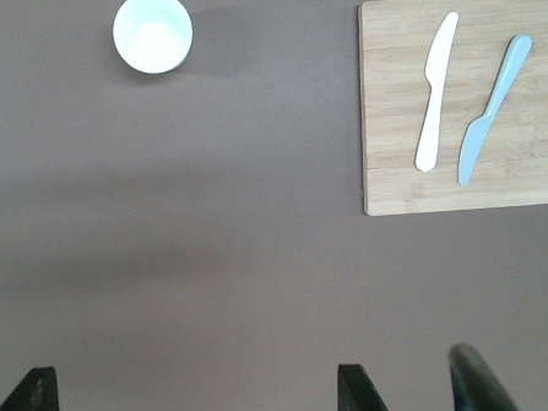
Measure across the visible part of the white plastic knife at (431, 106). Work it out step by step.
Physical span ~ 16.7 cm
Edge pixels: (422, 171), (445, 18)
Span in pixels = sqrt((445 - 422)**2 + (171 - 18)**2) = 155 px
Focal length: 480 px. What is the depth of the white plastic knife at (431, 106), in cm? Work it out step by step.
Depth = focal length * physical span / span in pixels = 480 * 16.7 / 155 = 51.7 cm
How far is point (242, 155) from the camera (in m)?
0.553
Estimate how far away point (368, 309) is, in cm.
58.1
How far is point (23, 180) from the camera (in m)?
0.561
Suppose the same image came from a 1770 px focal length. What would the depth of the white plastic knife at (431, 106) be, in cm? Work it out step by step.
Depth = focal length * physical span / span in pixels = 1770 * 16.7 / 155 = 190.7 cm
